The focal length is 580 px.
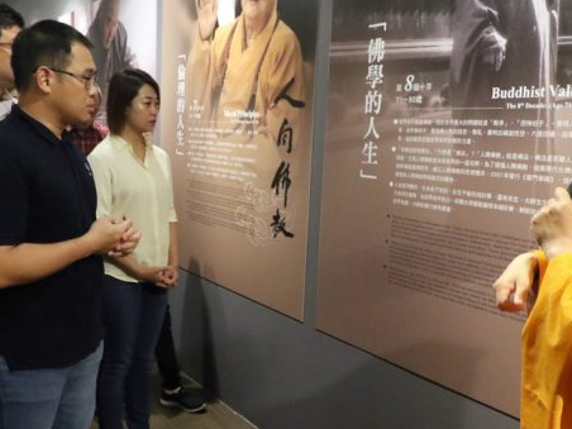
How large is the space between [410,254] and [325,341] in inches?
25.4

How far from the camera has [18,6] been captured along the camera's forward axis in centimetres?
634

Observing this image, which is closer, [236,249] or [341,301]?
[341,301]

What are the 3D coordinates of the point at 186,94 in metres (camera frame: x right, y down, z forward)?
(-0.60, -0.71, 3.41)

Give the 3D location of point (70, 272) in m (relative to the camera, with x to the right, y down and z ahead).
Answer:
(-0.59, 0.16, 1.54)

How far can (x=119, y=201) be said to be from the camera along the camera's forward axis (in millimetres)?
2357

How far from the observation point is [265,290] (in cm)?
285

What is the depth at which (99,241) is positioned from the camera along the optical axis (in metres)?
1.49

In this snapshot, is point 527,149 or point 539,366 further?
point 527,149

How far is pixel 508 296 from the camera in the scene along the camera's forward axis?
1.26 metres

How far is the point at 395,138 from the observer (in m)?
2.13

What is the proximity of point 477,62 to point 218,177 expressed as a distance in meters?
1.65

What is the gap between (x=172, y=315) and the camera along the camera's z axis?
3.67m

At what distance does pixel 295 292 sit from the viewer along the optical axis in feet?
8.72

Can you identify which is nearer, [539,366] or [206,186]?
[539,366]

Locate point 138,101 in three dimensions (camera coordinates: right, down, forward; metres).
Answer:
(-0.62, -0.47, 2.40)

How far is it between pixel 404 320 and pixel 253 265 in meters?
0.99

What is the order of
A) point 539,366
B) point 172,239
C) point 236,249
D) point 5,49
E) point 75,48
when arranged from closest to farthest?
point 539,366
point 75,48
point 5,49
point 172,239
point 236,249

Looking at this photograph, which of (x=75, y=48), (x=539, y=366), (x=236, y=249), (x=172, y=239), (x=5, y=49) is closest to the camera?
(x=539, y=366)

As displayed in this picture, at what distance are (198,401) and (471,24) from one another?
2.34m

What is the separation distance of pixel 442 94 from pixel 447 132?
0.42 feet

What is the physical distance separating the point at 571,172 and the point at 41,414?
5.18 ft

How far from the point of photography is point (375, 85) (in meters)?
2.19
